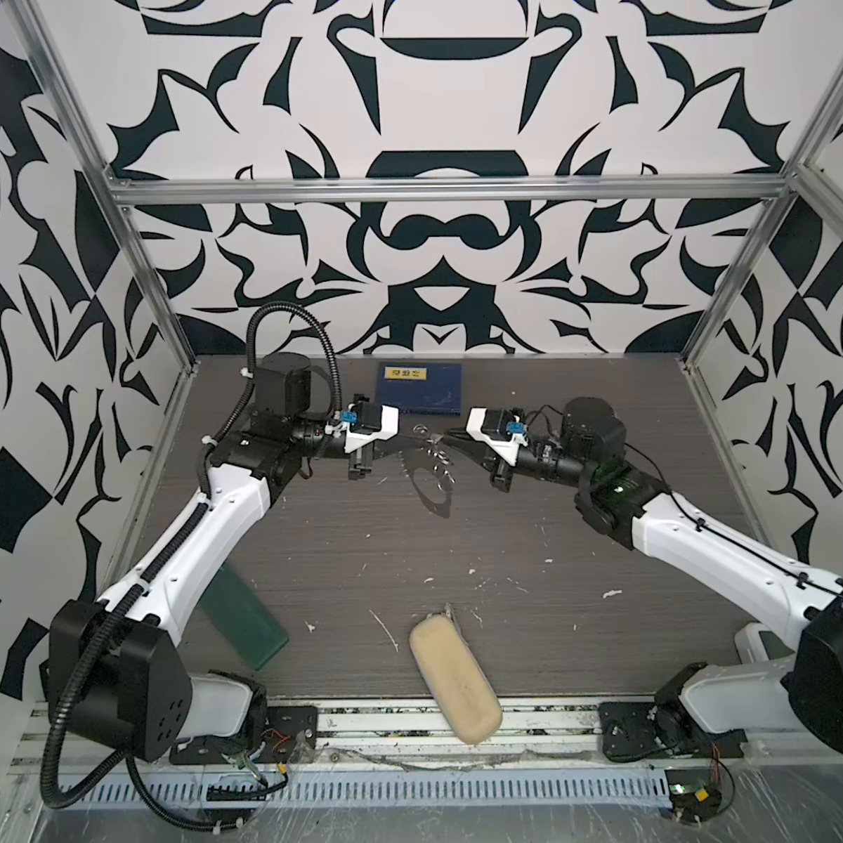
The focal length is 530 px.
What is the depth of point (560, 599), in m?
0.881
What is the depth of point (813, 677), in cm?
43.5
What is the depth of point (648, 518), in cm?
56.3
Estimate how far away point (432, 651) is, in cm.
80.0
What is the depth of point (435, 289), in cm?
113.5
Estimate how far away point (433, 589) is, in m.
0.891
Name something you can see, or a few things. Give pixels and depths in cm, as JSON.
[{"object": "green translucent plastic case", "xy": [258, 638], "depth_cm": 83.4}, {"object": "beige glasses case", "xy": [464, 688], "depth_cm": 75.3}]
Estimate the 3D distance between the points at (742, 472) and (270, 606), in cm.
95.8
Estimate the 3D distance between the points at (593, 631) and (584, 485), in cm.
36.2
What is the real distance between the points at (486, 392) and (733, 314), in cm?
55.6
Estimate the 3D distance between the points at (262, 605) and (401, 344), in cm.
64.8
